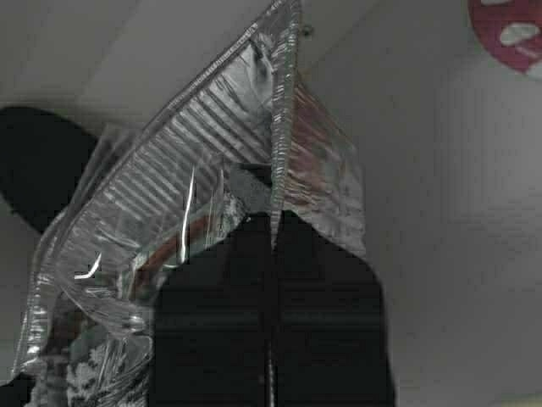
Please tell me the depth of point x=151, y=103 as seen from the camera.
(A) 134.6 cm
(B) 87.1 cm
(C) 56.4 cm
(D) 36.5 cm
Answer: (C) 56.4 cm
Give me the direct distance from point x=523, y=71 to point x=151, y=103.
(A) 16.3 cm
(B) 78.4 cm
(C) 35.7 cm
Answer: (C) 35.7 cm
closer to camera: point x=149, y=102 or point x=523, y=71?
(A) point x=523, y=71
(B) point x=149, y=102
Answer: (A) point x=523, y=71
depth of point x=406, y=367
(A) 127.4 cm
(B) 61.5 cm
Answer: (B) 61.5 cm
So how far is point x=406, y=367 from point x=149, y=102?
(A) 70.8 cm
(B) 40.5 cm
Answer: (B) 40.5 cm
